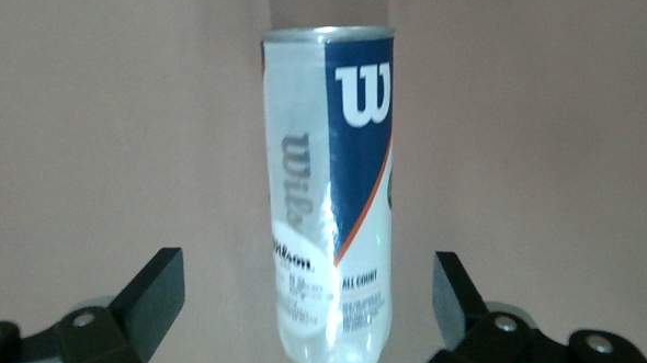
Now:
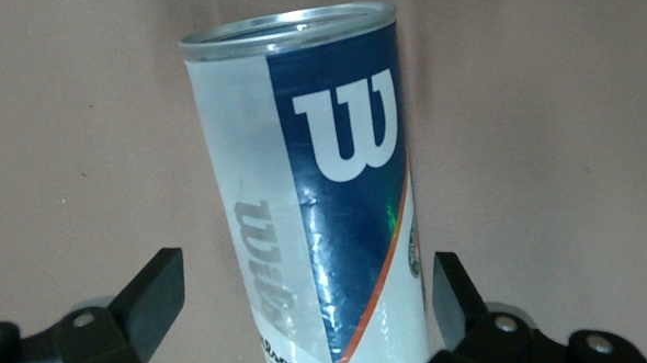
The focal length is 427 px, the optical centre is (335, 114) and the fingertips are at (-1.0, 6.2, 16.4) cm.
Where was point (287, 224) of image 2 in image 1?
[318, 152]
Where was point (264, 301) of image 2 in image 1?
[290, 210]
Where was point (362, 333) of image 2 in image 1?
[354, 236]
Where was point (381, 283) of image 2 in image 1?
[369, 203]
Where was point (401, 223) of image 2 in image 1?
[385, 165]
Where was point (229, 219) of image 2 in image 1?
[271, 152]
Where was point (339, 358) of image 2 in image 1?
[338, 250]
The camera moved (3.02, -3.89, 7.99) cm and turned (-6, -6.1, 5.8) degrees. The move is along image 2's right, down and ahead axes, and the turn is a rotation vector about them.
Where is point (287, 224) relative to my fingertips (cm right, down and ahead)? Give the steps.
Match in image 1: (318, 152)
Lens distortion: small
Without the rotation = (318, 152) rotated by (6, 6.1, -5.8) degrees = (365, 106)
Disparity in y = 106 - 224 = -118 px
Pixels from centre = 106 - 114 = -8 px
Depth = (focal length × move down - pixels from centre × move ahead) / disparity = (427 × (-3.89) - (-8) × 7.99) / (-118) = (-1661.03 - (-63.92)) / (-118) = -1597.11 / (-118) = 13.5 cm
Right of the camera = (x - centre x) × depth / focal length = (287 - 335) × 13.5 / 427 = -1.5 cm
Down from the camera = (y - centre y) × depth / focal length = (224 - 114) × 13.5 / 427 = 3.5 cm
Offset = (right, down, depth) - fingertips = (-1.5, 3.5, 13.5) - (-1.0, 6.2, 16.4) = (-0.5, -2.7, -2.9) cm
Between the fingers? no
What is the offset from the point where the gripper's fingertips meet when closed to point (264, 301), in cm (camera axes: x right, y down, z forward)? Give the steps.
Match in image 1: (290, 210)
Lens distortion: small
Without the rotation = (290, 210) rotated by (6, 6.1, -5.8) degrees = (343, 165)
Disparity in y = 165 - 301 = -136 px
Pixels from centre = 165 - 114 = 51 px
Depth = (focal length × move down - pixels from centre × move ahead) / disparity = (427 × (-3.89) - 51 × 7.99) / (-136) = (-1661.03 - 407.49) / (-136) = -2068.52 / (-136) = 15.2 cm
Right of the camera = (x - centre x) × depth / focal length = (264 - 335) × 15.2 / 427 = -2.5 cm
Down from the camera = (y - centre y) × depth / focal length = (301 - 114) × 15.2 / 427 = 6.7 cm
Offset = (right, down, depth) - fingertips = (-2.5, 6.7, 15.2) - (-1.0, 6.2, 16.4) = (-1.5, 0.5, -1.2) cm
Between the fingers? yes
